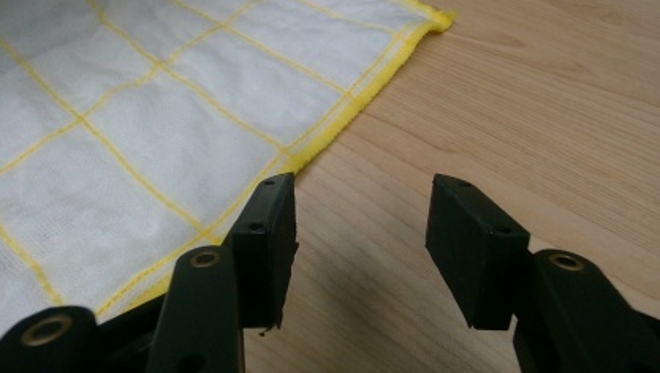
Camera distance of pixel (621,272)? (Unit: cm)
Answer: About 12.8 cm from the camera.
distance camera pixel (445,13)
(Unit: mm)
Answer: I'd estimate 201 mm.
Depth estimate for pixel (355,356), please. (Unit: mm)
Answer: Pixel (355,356) sits about 110 mm away.
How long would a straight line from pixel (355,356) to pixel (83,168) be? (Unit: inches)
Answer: About 5.2 in apart.
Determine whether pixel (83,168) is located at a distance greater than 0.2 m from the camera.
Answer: no
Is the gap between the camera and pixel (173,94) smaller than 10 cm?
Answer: no
